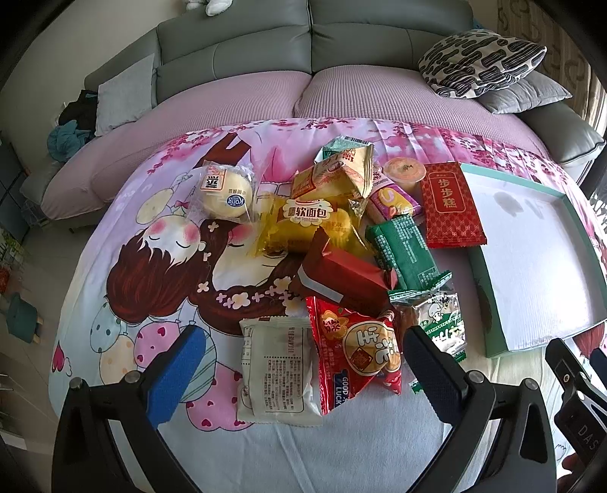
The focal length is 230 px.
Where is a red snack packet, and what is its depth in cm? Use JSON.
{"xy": [452, 214], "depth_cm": 18.4}
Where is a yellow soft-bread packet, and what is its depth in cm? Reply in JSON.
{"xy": [289, 225], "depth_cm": 18.8}
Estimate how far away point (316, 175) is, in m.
0.211
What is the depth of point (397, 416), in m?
0.135
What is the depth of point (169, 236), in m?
0.248
